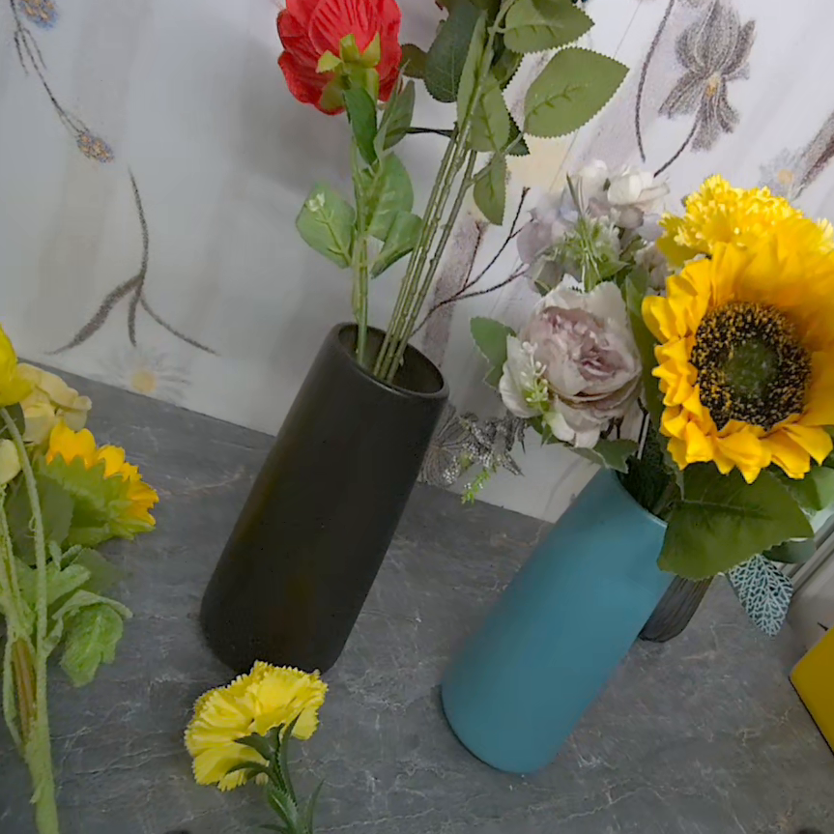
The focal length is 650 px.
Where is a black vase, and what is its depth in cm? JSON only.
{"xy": [311, 535], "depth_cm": 35.5}
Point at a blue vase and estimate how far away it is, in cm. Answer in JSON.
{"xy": [524, 680], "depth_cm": 41.5}
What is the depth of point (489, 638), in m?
0.432
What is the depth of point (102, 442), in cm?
49.5
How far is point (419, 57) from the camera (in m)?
0.391
